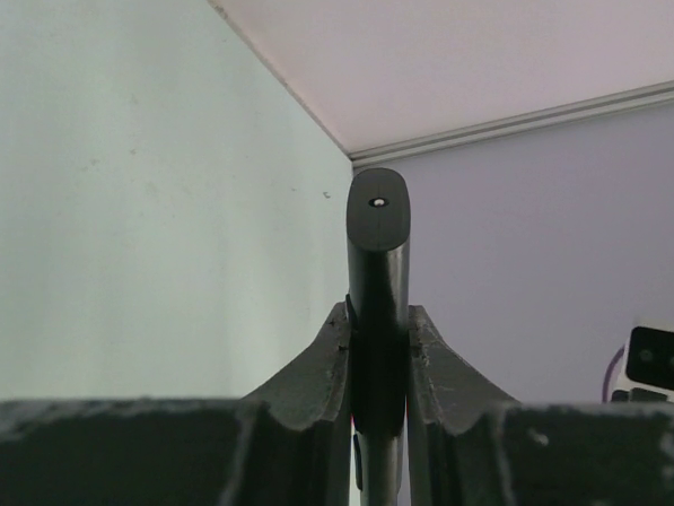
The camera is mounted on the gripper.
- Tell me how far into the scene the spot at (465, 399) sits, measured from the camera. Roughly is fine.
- 3 inches.
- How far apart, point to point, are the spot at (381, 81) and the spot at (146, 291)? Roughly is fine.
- 22 inches.
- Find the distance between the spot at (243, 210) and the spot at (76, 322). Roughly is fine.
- 11 inches.
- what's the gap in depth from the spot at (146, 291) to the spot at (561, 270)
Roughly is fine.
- 17 inches.
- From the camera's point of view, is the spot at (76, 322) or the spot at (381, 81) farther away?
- The spot at (381, 81).
